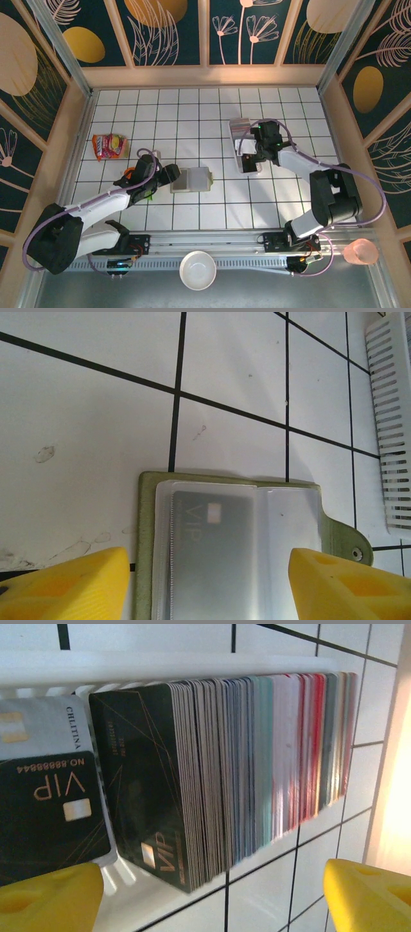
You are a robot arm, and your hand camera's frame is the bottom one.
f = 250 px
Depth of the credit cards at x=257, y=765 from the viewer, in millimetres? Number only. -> 115
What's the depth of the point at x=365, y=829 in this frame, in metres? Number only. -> 0.389
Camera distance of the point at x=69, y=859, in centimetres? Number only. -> 11.8
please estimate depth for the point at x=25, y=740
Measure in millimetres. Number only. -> 102
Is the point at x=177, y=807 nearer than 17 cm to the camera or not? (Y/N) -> Y
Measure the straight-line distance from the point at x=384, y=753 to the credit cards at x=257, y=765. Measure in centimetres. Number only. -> 36.0
